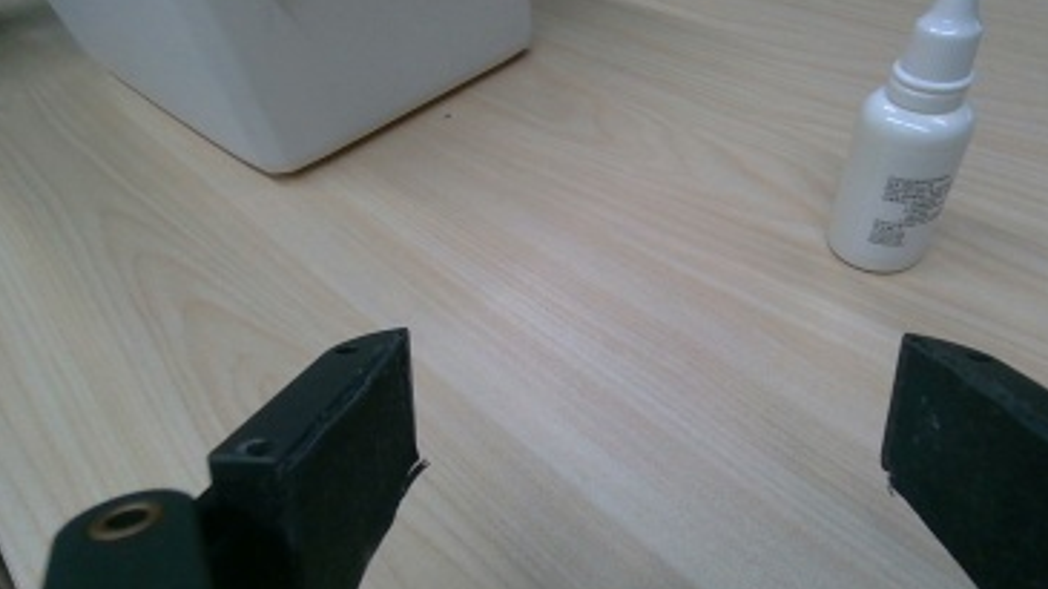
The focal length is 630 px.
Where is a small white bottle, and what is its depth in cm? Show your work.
Position in the image: (917, 119)
Opposite edges: (865, 102), (967, 141)
Size in pixels = √((967 - 865)² + (141 - 102)²) = 109 px
Actual size ≈ 2.9 cm
Depth = focal length × actual size / size in pixels = 630 × 2.9 / 109 = 16.8 cm
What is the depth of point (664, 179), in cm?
24.6
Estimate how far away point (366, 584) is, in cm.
14.5
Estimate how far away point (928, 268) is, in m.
0.204
